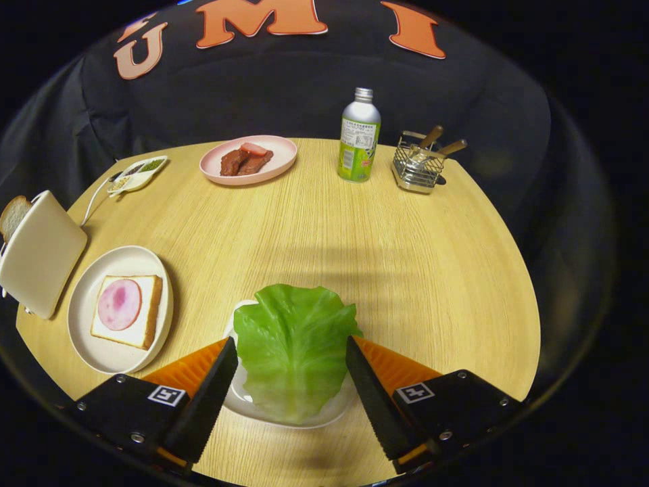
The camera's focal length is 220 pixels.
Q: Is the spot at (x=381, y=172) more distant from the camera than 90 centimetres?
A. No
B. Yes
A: A
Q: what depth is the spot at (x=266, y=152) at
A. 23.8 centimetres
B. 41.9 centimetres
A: B
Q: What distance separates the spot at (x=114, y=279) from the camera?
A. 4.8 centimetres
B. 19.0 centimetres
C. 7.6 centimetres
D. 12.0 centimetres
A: B
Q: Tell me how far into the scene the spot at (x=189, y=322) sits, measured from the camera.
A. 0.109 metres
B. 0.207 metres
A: B
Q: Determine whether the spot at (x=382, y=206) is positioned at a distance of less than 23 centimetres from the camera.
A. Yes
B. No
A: B
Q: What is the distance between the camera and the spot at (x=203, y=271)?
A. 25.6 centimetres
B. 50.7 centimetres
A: A
